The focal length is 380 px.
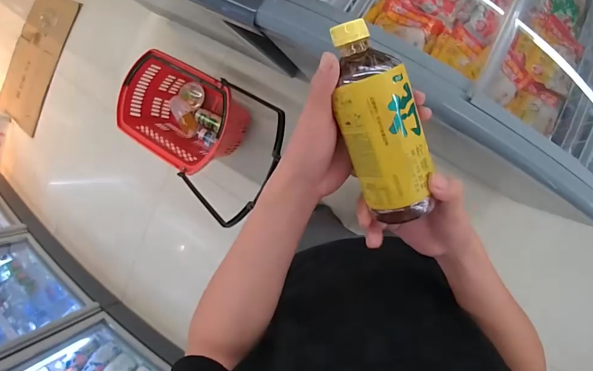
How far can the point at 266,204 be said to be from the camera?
0.330 meters

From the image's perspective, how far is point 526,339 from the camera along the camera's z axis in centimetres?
33.7

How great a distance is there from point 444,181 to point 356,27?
0.144 metres

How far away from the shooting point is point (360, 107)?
0.275 m

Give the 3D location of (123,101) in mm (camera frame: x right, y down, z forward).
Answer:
(-653, -304, 1273)

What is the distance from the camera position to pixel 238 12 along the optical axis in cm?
61.5

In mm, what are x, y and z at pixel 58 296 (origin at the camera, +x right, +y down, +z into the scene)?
(-1260, 578, 1609)

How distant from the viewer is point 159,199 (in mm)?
1717

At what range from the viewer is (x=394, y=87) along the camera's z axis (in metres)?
0.270

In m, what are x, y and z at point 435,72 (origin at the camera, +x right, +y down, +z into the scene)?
(0.219, -0.181, 0.548)

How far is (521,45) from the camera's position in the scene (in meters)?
0.932

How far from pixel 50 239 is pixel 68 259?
0.597ft

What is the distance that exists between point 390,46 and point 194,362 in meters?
0.538

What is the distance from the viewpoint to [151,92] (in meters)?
1.378

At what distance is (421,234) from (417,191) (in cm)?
9.8

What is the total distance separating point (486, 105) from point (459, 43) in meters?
0.474

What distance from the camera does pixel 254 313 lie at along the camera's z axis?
35.6 cm

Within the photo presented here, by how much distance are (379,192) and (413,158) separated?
0.039 metres
